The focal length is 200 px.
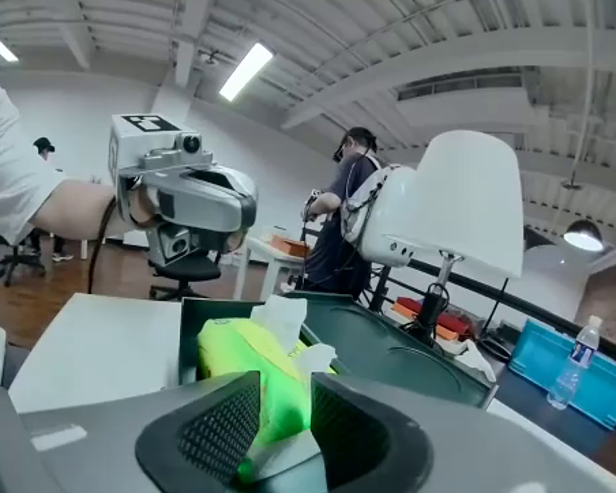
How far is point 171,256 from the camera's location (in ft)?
0.654

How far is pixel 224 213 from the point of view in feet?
0.464

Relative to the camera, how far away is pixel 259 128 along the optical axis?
136.26 inches

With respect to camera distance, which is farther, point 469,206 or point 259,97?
point 259,97

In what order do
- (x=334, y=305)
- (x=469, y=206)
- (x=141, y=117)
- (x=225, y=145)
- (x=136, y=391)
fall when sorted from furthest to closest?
(x=225, y=145) > (x=334, y=305) > (x=469, y=206) > (x=141, y=117) > (x=136, y=391)

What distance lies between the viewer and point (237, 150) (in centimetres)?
335.5

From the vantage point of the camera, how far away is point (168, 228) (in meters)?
0.190

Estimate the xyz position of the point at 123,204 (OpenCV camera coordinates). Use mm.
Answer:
(-174, -46, 152)

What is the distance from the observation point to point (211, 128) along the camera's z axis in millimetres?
3055

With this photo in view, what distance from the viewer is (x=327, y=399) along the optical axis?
0.282 ft

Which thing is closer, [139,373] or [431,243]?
[139,373]

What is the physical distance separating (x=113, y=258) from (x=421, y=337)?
3425mm

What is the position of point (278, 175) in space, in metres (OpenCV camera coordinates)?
(-0.535, -1.367, 3.819)

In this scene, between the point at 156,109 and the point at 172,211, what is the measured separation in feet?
12.403

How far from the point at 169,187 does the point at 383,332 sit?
0.919 feet

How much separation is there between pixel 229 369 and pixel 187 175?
17.4cm

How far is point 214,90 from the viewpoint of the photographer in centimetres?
291.9

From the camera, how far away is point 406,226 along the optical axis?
272 millimetres

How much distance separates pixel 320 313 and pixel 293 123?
3923mm

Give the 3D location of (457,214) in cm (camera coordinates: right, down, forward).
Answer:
(17.4, -4.1, 21.8)

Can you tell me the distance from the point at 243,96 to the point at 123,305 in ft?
13.592

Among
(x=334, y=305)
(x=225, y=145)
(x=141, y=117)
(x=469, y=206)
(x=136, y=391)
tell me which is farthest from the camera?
(x=225, y=145)

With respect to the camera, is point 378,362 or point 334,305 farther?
point 334,305
